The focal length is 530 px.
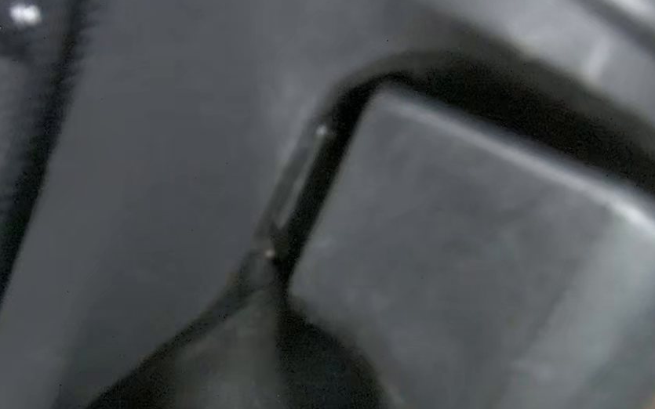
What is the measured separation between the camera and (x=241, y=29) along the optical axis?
0.058 metres

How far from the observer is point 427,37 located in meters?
0.053

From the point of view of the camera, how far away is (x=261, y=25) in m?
0.058

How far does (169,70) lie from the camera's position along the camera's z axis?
0.061 metres

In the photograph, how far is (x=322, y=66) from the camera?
0.184 feet

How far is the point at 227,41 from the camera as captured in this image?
0.059 m

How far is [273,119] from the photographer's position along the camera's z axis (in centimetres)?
5.9
